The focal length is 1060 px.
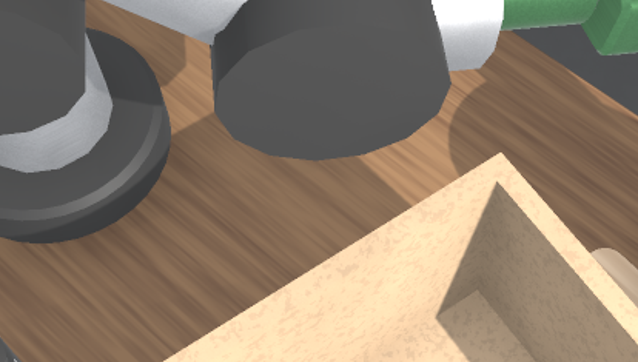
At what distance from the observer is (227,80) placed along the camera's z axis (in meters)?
0.416

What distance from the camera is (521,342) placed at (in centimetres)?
54.1

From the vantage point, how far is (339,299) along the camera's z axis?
45.6cm

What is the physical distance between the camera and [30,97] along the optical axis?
49.0 cm

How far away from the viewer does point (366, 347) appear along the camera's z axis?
0.524 meters

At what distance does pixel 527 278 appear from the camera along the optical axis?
1.593 ft
